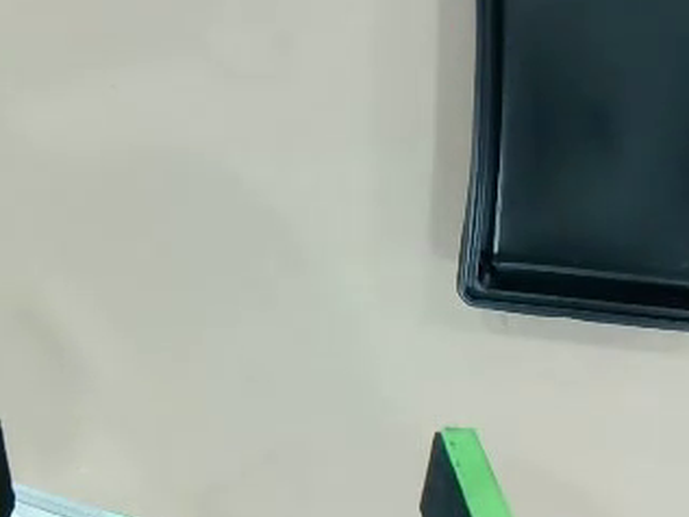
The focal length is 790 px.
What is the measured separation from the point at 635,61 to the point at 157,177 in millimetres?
264

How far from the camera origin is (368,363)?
0.428m

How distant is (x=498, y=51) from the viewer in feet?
1.137

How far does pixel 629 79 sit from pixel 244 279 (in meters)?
0.231

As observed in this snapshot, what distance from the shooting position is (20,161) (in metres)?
0.452

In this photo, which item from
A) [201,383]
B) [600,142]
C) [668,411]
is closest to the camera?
[600,142]

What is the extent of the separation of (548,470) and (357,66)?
24.2 cm

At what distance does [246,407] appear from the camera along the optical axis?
1.499ft

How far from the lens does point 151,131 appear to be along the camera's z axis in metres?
0.424

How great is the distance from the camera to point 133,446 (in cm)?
48.9

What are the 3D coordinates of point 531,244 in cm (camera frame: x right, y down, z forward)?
(9.5, -0.7, 38.6)

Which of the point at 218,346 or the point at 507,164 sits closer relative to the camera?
the point at 507,164

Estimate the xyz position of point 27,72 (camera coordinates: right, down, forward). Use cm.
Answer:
(-19.0, -11.3, 43.4)

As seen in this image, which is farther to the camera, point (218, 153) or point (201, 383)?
point (201, 383)

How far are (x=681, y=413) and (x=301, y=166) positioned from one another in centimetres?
24.4

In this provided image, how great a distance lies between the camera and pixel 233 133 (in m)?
0.412

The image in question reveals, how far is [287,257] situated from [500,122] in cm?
13.6

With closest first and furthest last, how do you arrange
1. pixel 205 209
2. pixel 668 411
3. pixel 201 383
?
1. pixel 668 411
2. pixel 205 209
3. pixel 201 383

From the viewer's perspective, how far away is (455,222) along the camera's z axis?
39.4cm

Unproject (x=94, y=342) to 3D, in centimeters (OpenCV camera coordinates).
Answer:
(-15.7, 5.4, 47.3)

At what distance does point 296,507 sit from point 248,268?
155mm

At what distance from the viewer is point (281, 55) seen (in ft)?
1.288
